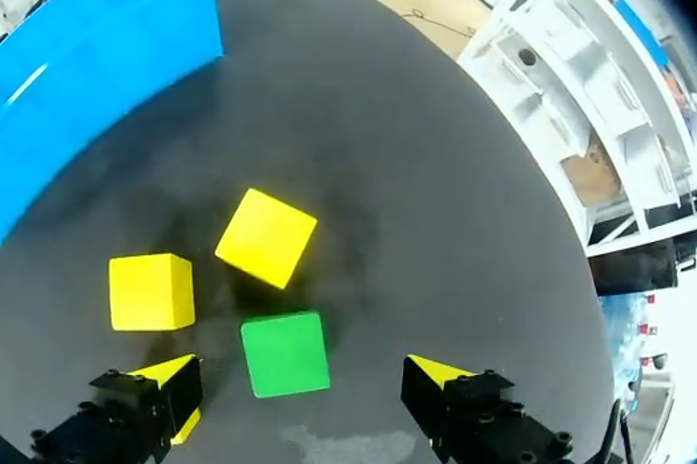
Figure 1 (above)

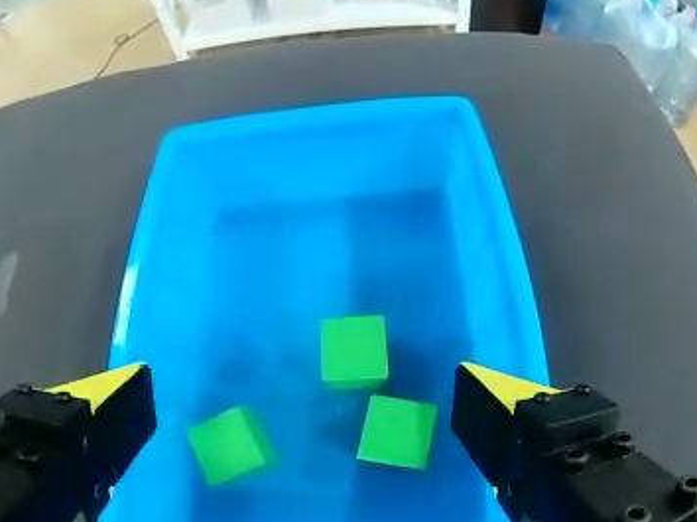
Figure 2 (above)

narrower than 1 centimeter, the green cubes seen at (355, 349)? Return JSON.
{"estimate": false}
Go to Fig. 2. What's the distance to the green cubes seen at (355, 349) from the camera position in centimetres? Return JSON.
{"estimate_cm": 17.9}
